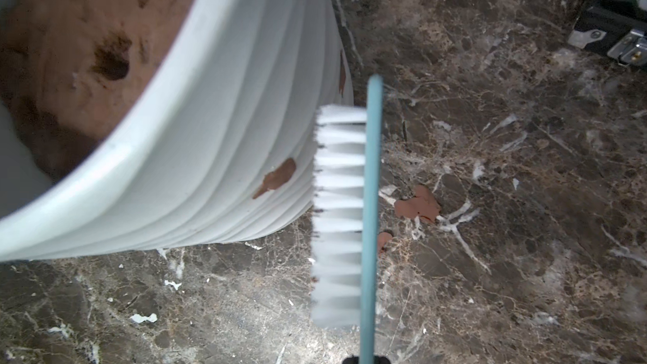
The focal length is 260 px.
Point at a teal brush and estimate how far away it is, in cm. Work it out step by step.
Pixel: (341, 143)
Endpoints: (311, 246), (376, 248)
Size in pixels = √((376 - 311)² + (248 - 246)²) = 65 px
Actual size ≈ 2.0 cm
Distance = focal length × actual size / size in pixels = 260 × 2.0 / 65 = 8.0 cm
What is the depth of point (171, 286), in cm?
25.4
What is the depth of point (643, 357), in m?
0.196
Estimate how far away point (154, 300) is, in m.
0.256
